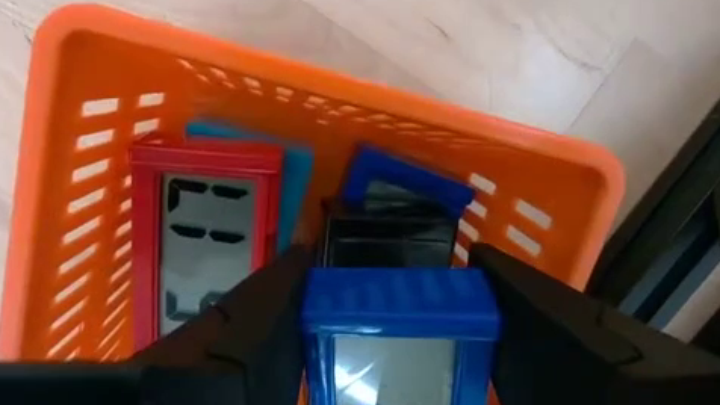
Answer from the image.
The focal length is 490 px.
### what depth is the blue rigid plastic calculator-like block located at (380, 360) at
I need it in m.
0.089

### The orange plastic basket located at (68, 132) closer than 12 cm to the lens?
yep

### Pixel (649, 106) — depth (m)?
0.164

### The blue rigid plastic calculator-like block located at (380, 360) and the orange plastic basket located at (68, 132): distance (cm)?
7.4

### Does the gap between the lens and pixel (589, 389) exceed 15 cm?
nope

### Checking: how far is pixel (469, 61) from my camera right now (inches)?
6.0

